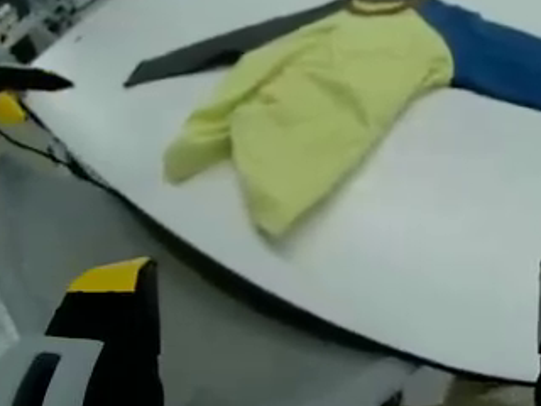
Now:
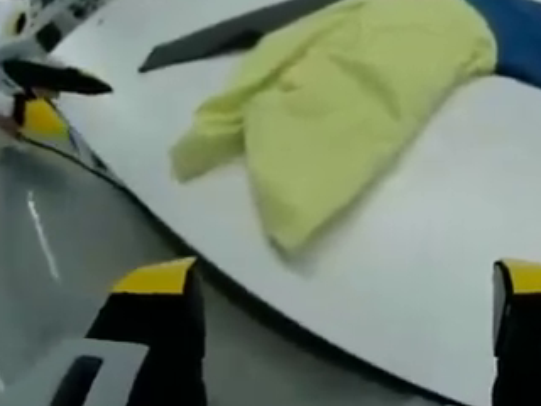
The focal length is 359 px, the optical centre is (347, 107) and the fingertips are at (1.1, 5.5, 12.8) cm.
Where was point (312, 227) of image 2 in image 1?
[292, 218]
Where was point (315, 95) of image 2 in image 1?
[293, 107]
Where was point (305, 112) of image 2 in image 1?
[284, 121]
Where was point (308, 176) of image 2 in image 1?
[288, 176]
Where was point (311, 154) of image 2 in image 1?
[291, 157]
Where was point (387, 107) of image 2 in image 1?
[358, 117]
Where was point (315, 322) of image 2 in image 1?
[303, 300]
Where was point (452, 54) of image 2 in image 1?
[414, 72]
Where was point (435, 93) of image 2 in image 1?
[398, 104]
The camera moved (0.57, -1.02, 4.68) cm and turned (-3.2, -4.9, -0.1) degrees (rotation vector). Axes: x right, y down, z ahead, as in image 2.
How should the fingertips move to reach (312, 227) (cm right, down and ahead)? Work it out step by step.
Match in image 1: (292, 218)
Lens distortion: small
Corrected for the turn = (292, 218) rotated by (3.2, 4.9, 0.1) degrees = (324, 195)
Parallax in y = 195 - 227 = -32 px
Pixels from centre = 195 - 107 = 88 px
Depth = (focal length * move down - pixels from centre * move ahead) / parallax = (359 * (-1.02) - 88 * 4.68) / (-32) = (-366.18 - 411.84) / (-32) = -778.02 / (-32) = 24.3 cm
Right of the camera ~ -2.5 cm
Down from the camera ~ 8.5 cm
From the fingertips = (right, down, depth) - fingertips = (-2.5, 8.5, 24.3) - (1.1, 5.5, 12.8) = (-3.6, 3.0, 11.5) cm
Would closing now pinch that exact spot? no
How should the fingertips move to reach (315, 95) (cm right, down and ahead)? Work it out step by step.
Match in image 1: (293, 107)
Lens distortion: small
Corrected for the turn = (293, 107) rotated by (3.2, 4.9, 0.1) degrees = (324, 87)
Parallax in x = 324 - 315 = 9 px, too small to triangulate
Depth ~ 34.6 cm
Right of the camera = (x - centre x) * depth / focal length = (315 - 347) * 34.6 / 359 = -3.1 cm
Down from the camera = (y - centre y) * depth / focal length = (95 - 107) * 34.6 / 359 = -1.2 cm
From the fingertips = (right, down, depth) - fingertips = (-3.1, -1.2, 34.6) - (1.1, 5.5, 12.8) = (-4.2, -6.7, 21.8) cm
Would closing now pinch that exact spot? no
